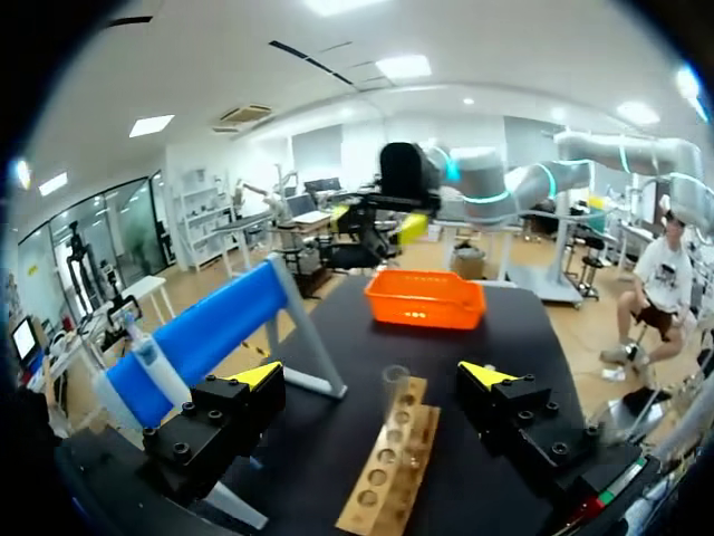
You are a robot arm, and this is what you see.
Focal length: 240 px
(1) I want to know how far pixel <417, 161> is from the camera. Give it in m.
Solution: 0.30
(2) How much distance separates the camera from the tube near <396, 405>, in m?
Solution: 0.21
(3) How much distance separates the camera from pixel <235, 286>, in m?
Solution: 0.25
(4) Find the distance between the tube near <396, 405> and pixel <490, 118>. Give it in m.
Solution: 5.59
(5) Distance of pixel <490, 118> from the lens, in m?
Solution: 3.69
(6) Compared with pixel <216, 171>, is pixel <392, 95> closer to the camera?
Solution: yep
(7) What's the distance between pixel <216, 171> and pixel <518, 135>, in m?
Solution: 6.44
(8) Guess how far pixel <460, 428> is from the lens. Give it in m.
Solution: 0.31
